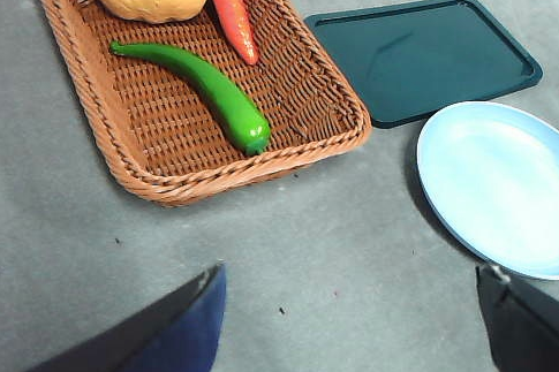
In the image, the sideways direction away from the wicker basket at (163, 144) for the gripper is right.
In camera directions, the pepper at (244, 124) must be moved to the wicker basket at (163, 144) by 6 cm to the left, 1 cm down and 1 cm forward.
